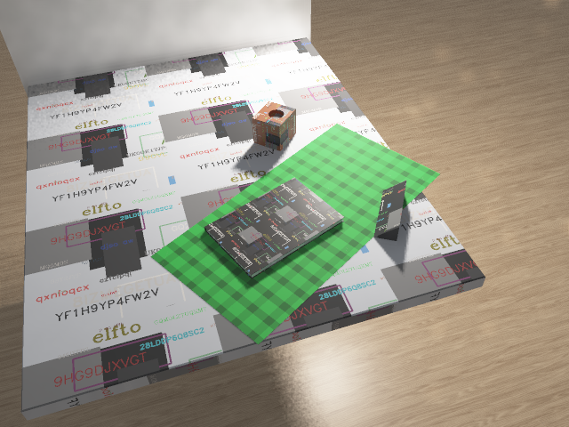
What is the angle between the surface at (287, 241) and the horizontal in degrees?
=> around 0°
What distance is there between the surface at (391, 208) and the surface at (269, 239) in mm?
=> around 234 mm
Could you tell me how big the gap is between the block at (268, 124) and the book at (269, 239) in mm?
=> around 101 mm
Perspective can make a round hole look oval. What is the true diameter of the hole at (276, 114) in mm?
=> around 33 mm
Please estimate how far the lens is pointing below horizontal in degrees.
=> around 45°
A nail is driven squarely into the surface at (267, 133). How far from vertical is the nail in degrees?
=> around 90°
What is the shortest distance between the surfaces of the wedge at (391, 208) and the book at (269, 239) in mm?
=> around 59 mm
